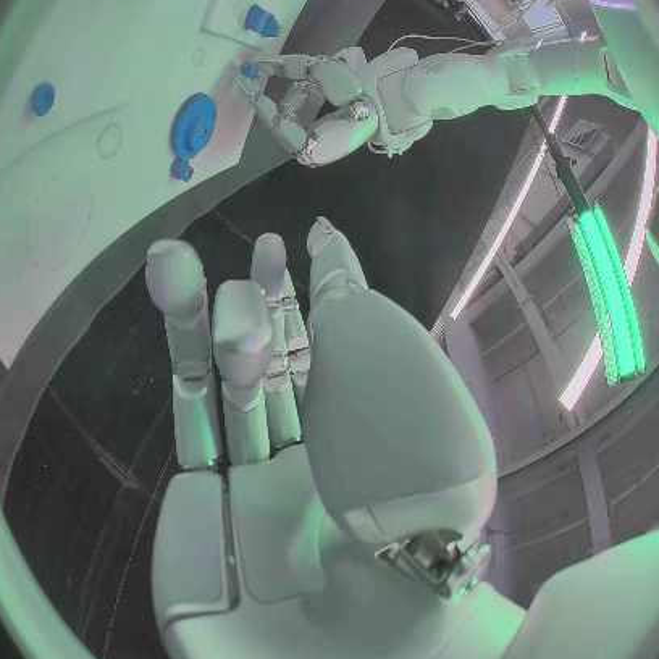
Give an estimate of the distance between the spot at (407,201) and the gear seen at (193,125). In cm, please. 95.0
Depth check: is the spot at (461,252) in front of the gear seen at (193,125) from the camera's point of view? (Y/N) N.
Which of the spot at (511,469) and the spot at (407,201) is the camera farther from? spot at (511,469)
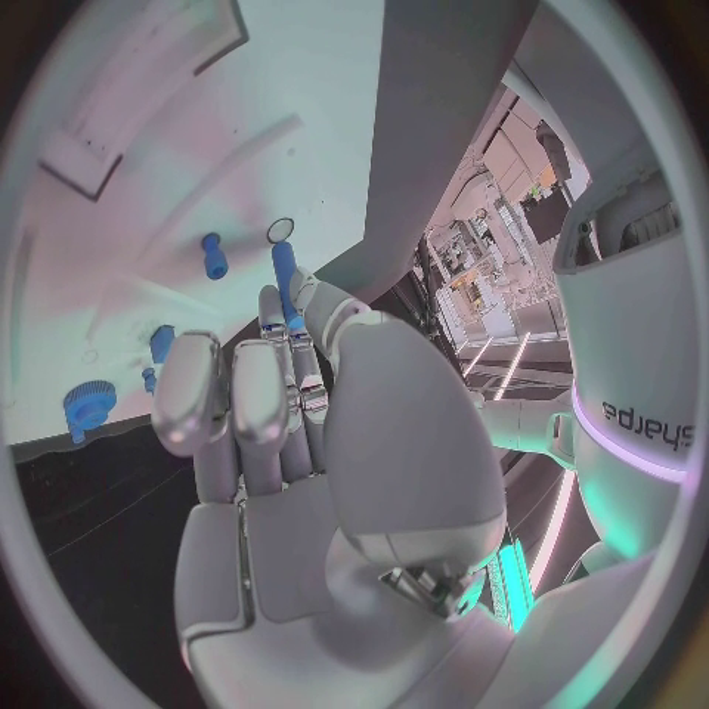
Give an estimate of the distance between the spot at (297,223) and the spot at (380,279). In cm, please. 36.4
Depth check: is the spot at (216,256) in front of the spot at (374,220) from the camera's point of view? (Y/N) Y.
Which of the spot at (340,251) and the spot at (380,279) is the camera farther from? spot at (380,279)
